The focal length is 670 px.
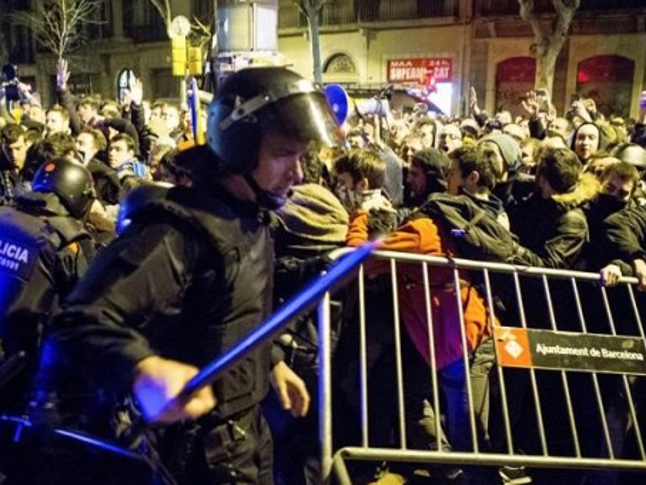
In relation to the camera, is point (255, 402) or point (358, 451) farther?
point (358, 451)

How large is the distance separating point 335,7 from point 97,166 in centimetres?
2809

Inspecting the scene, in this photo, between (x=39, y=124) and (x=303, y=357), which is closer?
(x=303, y=357)

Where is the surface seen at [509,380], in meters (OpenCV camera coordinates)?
(1.23, 0.91, 4.50)

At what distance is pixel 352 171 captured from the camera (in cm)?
446

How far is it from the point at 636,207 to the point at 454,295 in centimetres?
153

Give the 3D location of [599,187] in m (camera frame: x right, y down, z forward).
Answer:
(1.82, -0.36, 4.54)

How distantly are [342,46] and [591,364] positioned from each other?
30.1 metres

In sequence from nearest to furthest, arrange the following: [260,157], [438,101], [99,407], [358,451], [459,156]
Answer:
[260,157], [358,451], [99,407], [459,156], [438,101]

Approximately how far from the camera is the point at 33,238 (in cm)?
303

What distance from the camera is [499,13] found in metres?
28.3

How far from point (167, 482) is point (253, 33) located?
7641mm

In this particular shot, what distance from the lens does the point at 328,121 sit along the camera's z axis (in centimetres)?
211

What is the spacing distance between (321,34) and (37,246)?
30823mm

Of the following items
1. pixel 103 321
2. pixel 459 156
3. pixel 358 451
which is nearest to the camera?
pixel 103 321

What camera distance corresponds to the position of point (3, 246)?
9.96 ft

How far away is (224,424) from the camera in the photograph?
2.13 metres

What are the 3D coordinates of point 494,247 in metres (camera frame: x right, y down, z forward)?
(0.92, 0.03, 3.69)

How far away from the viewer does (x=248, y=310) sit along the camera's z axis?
2085 millimetres

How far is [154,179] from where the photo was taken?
567cm

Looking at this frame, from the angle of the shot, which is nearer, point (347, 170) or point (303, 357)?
point (303, 357)

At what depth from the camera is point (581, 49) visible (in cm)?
2690

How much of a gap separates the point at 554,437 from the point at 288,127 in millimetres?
3687
